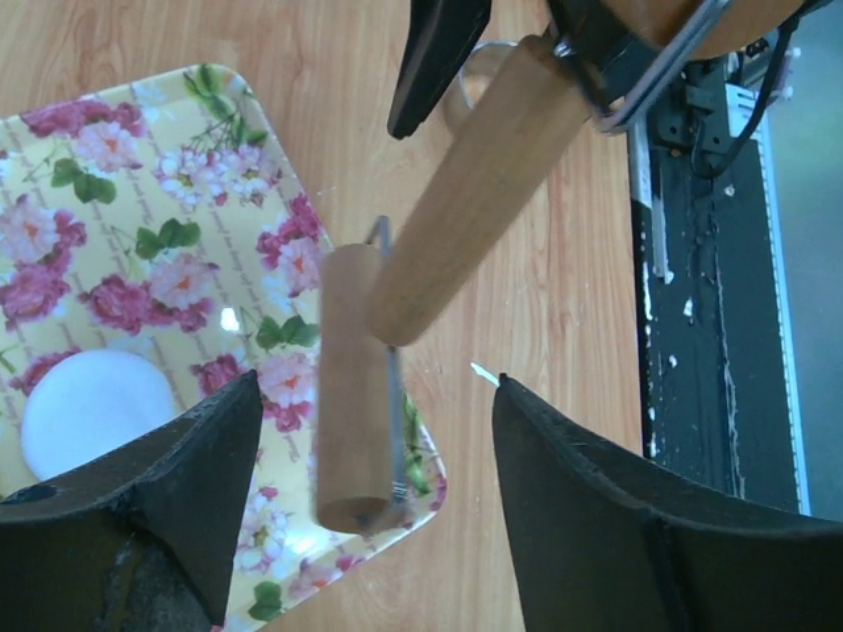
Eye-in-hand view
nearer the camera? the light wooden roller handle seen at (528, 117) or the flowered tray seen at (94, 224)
light wooden roller handle

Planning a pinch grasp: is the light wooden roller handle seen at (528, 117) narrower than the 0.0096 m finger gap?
No.

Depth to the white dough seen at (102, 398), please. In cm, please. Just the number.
27.8

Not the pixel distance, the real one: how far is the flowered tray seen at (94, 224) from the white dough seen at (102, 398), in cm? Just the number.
10.0

